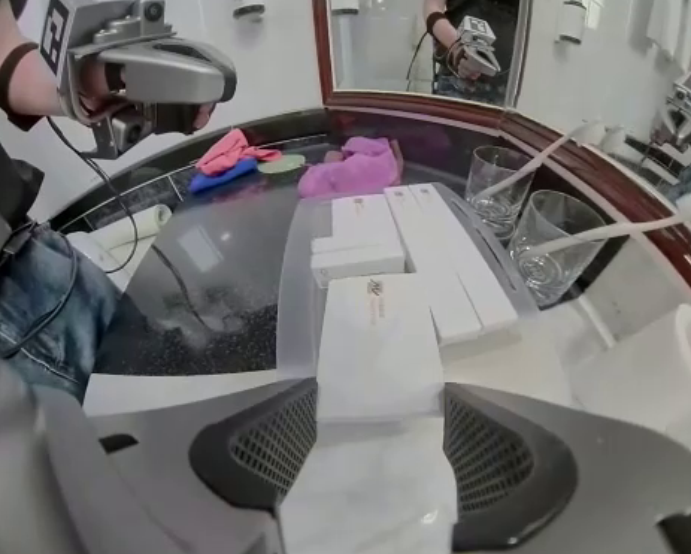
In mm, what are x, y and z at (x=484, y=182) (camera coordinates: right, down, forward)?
(165, -114, 225)

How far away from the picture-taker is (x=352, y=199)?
246 millimetres

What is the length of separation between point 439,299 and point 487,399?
0.08m

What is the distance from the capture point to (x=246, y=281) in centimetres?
26.1

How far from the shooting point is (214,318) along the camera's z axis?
0.765 ft

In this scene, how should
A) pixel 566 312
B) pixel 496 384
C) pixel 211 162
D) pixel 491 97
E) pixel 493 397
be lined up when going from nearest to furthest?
pixel 493 397 → pixel 496 384 → pixel 566 312 → pixel 491 97 → pixel 211 162

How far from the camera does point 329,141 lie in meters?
0.52

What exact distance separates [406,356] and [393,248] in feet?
0.30

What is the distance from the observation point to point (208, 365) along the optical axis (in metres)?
0.20

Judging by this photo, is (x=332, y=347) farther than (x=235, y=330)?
No

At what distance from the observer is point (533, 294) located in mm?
172

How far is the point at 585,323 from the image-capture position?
0.15 metres

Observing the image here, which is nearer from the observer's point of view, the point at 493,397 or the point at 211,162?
the point at 493,397

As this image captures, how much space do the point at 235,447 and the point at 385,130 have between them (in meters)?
0.49

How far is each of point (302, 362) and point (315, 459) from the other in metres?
0.07

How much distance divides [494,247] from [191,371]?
0.31 m

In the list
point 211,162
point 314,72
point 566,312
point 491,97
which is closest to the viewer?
point 566,312

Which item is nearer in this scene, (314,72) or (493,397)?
(493,397)

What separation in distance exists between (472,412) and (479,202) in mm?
256

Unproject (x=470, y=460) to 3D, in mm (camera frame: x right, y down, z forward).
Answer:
(51, 81, 72)

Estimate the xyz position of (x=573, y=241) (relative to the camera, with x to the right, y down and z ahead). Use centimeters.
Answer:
(19.1, -2.9, 13.0)

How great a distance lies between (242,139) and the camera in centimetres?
46.0

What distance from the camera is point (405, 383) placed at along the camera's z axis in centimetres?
11.3
